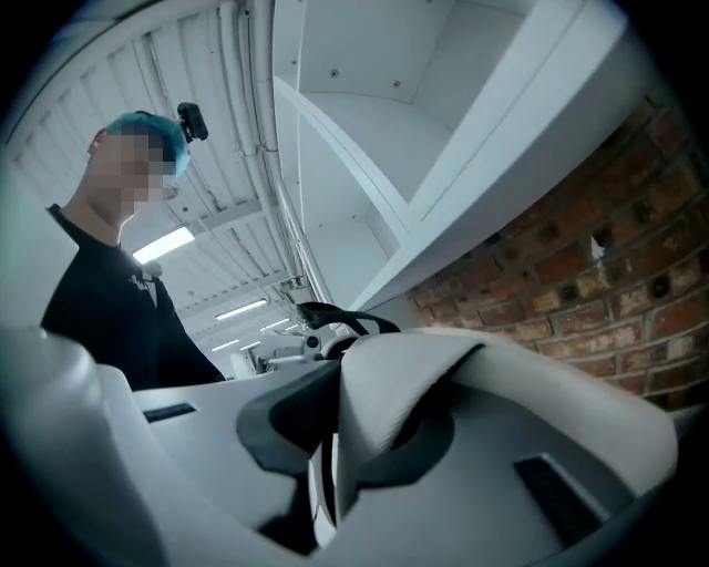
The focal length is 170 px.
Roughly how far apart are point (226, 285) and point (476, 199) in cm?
373.1

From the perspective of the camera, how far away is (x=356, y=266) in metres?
0.541

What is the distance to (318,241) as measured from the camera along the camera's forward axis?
54.3 cm

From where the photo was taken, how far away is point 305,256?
573mm

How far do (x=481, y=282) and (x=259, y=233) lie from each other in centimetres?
251.7

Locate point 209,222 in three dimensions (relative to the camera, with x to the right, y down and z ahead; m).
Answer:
(-1.536, -0.638, 1.441)

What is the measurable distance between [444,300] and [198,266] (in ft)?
10.030

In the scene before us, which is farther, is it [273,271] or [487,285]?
[273,271]

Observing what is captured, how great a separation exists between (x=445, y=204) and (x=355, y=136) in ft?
0.377

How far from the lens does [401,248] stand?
12.9 cm

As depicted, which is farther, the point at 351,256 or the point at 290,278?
the point at 290,278

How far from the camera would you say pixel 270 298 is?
3.643m

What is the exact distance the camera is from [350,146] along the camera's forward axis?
13.2 centimetres

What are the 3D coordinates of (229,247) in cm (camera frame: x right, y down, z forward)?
(-175.2, -48.0, 207.9)

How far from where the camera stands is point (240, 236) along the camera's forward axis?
6.603ft

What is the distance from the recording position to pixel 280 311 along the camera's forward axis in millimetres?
3937

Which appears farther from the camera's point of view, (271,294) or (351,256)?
(271,294)

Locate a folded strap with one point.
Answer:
[388, 381]
